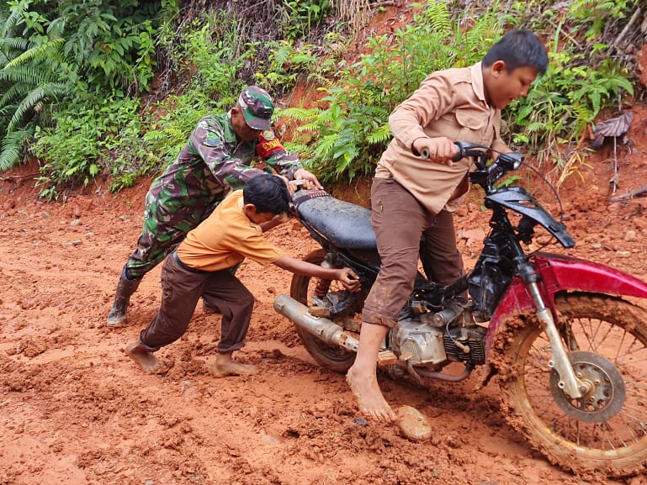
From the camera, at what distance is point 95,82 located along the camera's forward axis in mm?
9482

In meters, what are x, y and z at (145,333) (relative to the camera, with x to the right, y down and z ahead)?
(-1.15, 0.59, 3.76)

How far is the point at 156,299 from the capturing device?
5168 millimetres

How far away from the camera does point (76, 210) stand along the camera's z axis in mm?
8297

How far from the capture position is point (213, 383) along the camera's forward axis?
3.67 meters

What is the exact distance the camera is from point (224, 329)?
3.76 m

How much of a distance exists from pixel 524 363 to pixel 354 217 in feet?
3.83

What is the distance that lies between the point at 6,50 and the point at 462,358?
10.2m

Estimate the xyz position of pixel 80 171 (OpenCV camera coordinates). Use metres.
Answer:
(-3.71, -1.08, 8.81)

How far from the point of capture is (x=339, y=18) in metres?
7.93

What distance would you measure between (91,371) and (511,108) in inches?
179

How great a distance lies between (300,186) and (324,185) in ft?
9.12

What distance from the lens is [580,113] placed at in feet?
18.5

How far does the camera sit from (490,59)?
2777 mm

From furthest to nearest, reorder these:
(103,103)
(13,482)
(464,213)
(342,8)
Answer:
(103,103) > (342,8) > (464,213) > (13,482)

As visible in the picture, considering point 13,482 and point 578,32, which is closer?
point 13,482

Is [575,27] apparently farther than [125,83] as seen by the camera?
No

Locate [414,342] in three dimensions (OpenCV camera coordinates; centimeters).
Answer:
(48, 53, 312)

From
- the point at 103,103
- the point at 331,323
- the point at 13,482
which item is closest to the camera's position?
the point at 13,482

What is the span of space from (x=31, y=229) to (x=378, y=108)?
503cm

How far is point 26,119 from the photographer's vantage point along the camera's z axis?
33.2ft

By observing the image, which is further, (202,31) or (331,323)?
(202,31)

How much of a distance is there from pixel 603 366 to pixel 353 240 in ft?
4.41
